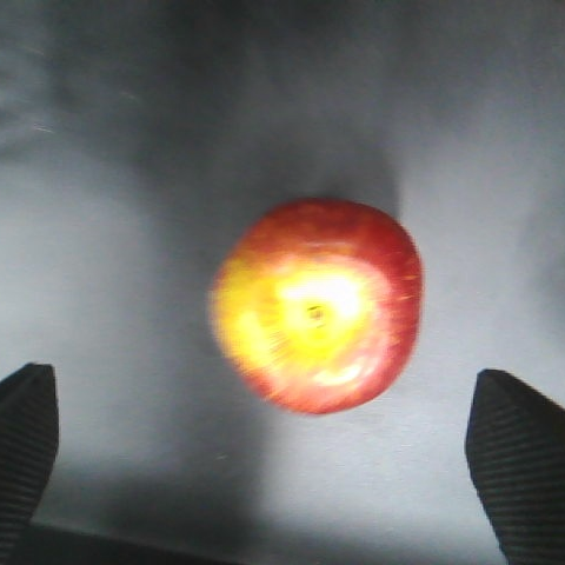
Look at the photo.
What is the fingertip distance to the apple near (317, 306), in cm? 6.3 cm
